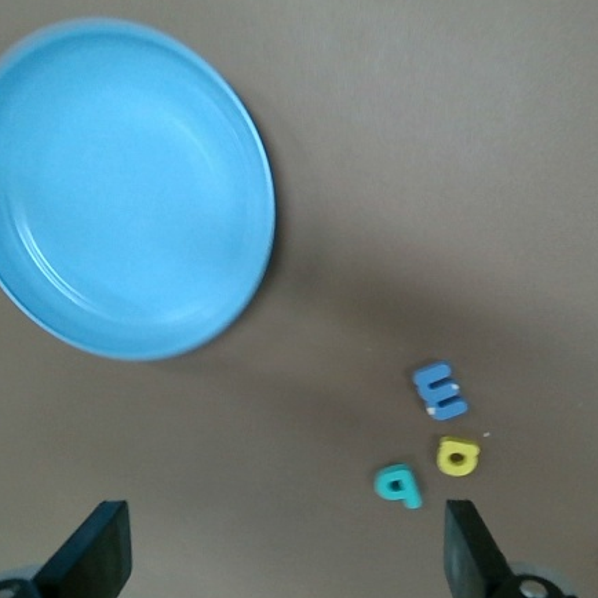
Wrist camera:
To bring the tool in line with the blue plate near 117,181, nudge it left.
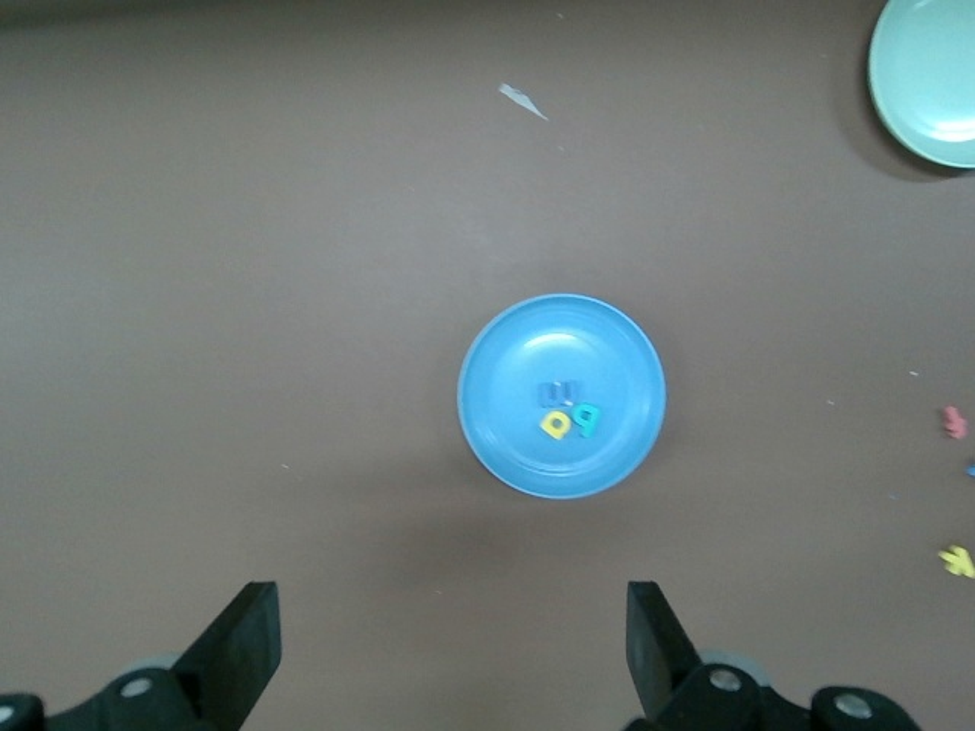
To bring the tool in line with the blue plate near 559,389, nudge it right.
